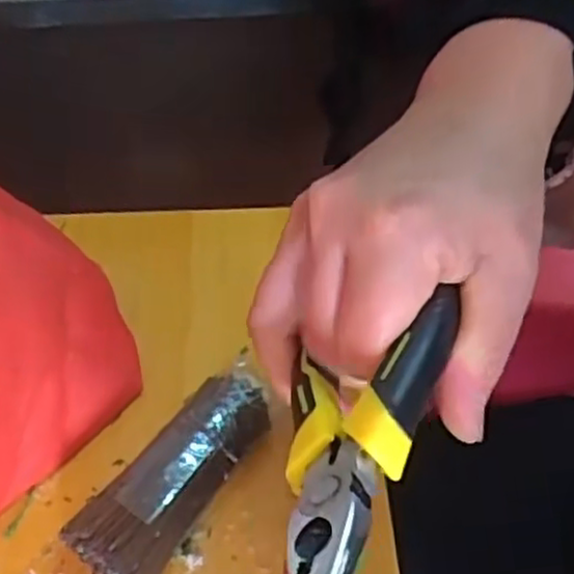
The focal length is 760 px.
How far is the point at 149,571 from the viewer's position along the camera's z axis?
301mm

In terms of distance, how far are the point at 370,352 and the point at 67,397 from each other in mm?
178

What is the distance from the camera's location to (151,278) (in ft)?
2.11

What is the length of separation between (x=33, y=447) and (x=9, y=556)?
0.155ft

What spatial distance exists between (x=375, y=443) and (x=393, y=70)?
0.54 m

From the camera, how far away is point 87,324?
357 millimetres

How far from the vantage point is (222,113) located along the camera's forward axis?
682 millimetres

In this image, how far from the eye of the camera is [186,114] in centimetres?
68.0

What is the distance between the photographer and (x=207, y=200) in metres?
0.77

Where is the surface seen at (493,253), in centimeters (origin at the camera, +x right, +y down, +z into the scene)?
(6.0, -1.0, 22.9)

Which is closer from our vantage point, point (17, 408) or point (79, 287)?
point (17, 408)

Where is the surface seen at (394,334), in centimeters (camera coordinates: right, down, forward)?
(3.0, 1.3, 21.7)

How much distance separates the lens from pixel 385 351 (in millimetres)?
216

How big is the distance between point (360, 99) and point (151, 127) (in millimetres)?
192

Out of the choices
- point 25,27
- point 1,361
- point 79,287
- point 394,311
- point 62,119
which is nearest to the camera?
point 394,311

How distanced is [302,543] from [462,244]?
9.6 centimetres

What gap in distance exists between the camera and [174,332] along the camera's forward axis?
67.7cm

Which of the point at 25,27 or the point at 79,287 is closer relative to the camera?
the point at 79,287

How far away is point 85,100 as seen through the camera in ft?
2.22

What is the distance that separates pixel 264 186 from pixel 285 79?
134mm

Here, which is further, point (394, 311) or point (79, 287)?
point (79, 287)

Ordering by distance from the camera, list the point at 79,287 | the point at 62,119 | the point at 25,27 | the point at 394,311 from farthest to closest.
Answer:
the point at 62,119 → the point at 25,27 → the point at 79,287 → the point at 394,311

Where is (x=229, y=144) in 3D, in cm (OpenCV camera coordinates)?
(-5.4, -13.3, 71.7)
